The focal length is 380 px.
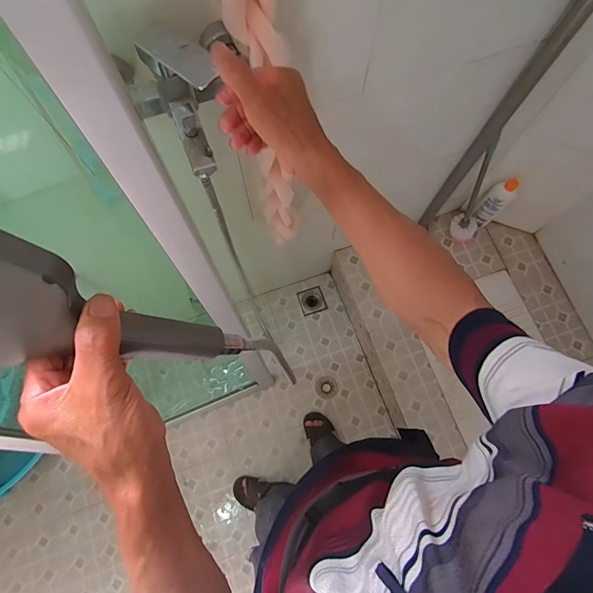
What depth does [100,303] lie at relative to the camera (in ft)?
0.813

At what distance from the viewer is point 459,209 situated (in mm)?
1363

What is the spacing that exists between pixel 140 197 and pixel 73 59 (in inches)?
5.99

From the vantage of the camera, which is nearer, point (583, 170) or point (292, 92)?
point (292, 92)

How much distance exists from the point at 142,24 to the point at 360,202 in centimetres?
30.4

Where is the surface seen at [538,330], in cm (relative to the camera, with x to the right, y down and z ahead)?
(77.5, 10.9, 122.8)

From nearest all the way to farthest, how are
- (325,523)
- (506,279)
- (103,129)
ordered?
(103,129), (325,523), (506,279)

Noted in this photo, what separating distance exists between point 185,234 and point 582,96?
88.2 centimetres

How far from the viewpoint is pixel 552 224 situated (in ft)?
3.808

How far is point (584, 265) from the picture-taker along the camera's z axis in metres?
1.128

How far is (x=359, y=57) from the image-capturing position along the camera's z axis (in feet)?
1.875

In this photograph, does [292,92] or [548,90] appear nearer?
[292,92]

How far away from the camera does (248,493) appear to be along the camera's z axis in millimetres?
1272

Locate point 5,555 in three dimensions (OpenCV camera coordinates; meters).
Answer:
(-0.944, 0.841, 1.242)

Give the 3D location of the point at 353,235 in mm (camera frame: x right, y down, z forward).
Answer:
(59, -63, 399)

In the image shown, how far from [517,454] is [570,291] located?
47.76 inches

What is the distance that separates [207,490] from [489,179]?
138.5 cm

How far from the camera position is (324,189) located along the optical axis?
37.3 cm

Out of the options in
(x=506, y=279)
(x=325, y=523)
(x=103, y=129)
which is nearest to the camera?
(x=103, y=129)

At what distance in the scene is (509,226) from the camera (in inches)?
51.72

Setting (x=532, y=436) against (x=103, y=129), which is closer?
(x=532, y=436)

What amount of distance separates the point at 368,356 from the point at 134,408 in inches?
48.86

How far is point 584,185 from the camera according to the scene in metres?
0.958
